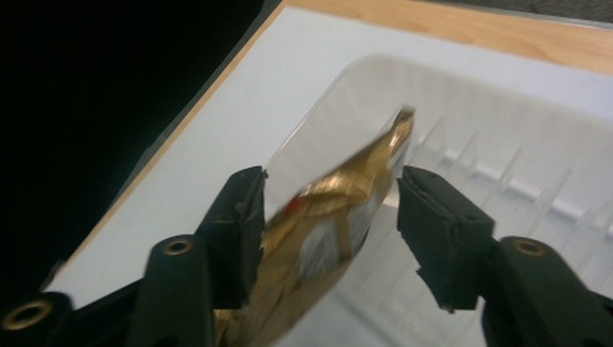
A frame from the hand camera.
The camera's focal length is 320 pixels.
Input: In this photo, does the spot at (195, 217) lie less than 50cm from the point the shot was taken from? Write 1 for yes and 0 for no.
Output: 1
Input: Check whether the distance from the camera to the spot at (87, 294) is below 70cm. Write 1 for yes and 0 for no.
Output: 1
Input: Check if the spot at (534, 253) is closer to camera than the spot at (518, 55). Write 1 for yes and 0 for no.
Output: 1
